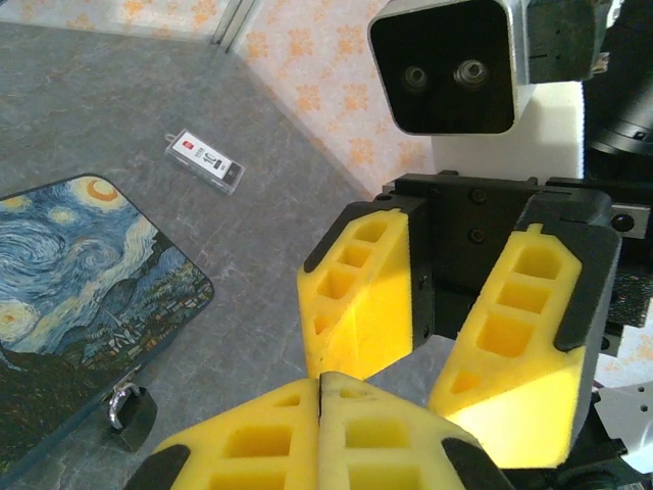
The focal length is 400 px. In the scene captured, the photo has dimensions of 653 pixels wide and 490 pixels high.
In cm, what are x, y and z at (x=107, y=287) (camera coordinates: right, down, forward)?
(-13.0, 2.5, 24.3)

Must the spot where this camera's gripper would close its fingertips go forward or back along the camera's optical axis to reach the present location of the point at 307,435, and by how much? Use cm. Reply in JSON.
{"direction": "back", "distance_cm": 2.8}

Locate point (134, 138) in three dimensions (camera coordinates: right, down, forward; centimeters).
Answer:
(-21.0, -12.1, 44.7)

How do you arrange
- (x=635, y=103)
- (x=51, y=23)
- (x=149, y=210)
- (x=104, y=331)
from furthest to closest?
(x=51, y=23)
(x=149, y=210)
(x=104, y=331)
(x=635, y=103)

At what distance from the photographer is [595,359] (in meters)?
0.095

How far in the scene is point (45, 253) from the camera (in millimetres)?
232

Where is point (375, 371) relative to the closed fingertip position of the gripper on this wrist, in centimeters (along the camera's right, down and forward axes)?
(1.7, 0.7, 4.0)

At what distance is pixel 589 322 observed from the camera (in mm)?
88

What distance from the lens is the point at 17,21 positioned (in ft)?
1.478

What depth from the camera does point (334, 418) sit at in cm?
7.0

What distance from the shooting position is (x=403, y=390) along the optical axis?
463 millimetres

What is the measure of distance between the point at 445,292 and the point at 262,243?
332 mm

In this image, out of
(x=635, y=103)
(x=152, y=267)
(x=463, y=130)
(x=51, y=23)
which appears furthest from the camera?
(x=51, y=23)

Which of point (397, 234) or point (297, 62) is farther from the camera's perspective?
point (297, 62)

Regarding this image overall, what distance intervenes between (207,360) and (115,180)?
0.203 meters

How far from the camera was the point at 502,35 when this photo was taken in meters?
0.104

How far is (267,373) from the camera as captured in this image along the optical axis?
1.201 ft

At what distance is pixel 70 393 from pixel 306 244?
34.9cm

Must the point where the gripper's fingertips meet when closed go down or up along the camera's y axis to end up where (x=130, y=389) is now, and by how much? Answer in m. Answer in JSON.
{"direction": "down", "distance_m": 0.055}

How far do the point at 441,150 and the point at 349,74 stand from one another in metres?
0.609

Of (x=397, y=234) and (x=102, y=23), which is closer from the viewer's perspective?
(x=397, y=234)

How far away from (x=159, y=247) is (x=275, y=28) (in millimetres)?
600

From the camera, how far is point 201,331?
351 mm

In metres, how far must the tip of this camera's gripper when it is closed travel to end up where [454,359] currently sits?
0.031

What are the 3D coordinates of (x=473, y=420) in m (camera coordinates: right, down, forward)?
(0.033, 0.037, 0.085)

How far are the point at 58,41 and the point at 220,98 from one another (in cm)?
21.4

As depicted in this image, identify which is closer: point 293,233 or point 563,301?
point 563,301
